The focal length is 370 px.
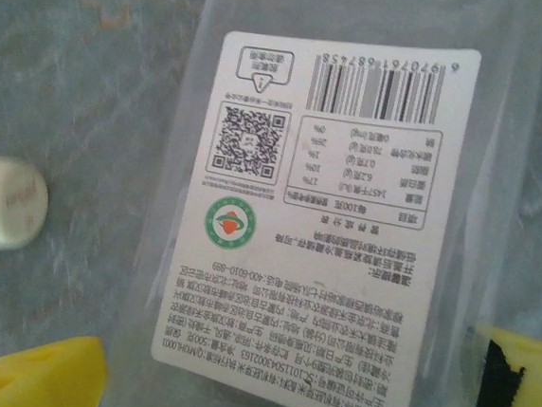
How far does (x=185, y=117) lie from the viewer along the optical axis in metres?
0.15

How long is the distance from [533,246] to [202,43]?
14.7 cm

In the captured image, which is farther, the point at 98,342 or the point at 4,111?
the point at 4,111

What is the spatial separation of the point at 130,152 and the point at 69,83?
43 millimetres

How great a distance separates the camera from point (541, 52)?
0.440 feet

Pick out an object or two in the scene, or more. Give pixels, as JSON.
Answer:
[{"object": "clear bottle", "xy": [337, 227]}]

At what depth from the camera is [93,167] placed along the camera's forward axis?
6.07 inches

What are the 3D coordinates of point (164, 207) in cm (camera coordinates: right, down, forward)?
(-4.2, 0.1, 14.8)

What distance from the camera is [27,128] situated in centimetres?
16.1

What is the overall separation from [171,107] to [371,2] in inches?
3.41

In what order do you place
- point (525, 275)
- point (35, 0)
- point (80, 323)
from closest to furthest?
point (525, 275)
point (80, 323)
point (35, 0)

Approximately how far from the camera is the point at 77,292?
14.9cm

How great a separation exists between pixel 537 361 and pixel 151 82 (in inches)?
6.08

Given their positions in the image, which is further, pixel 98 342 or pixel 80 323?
pixel 80 323

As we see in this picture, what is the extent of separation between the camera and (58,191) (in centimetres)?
15.5

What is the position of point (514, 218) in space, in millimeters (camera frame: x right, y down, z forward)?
(86, 5, 129)

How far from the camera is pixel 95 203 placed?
5.99 inches

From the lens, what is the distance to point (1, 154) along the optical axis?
0.16 metres
